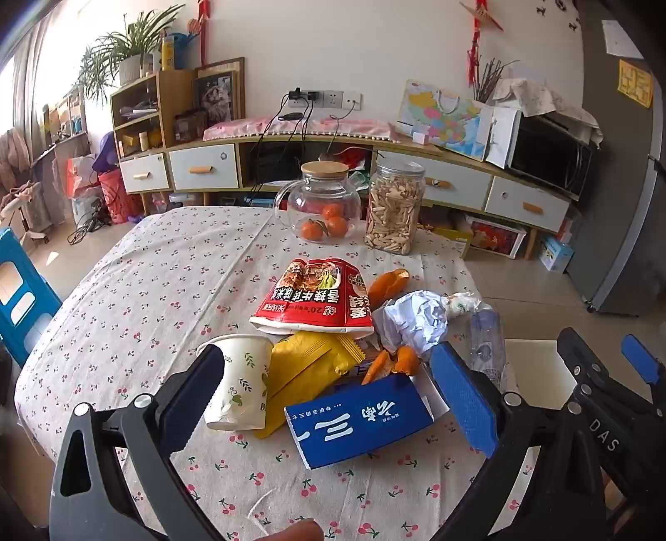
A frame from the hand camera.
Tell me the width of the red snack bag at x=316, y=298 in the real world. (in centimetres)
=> 11.4 centimetres
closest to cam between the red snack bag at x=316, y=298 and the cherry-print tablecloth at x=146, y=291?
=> the red snack bag
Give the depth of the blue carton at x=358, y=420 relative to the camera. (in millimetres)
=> 169 millimetres
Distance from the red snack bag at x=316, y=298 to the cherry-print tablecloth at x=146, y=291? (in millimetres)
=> 292 millimetres
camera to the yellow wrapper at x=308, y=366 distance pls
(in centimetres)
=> 22.6 centimetres
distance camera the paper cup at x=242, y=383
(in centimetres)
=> 18.9 centimetres
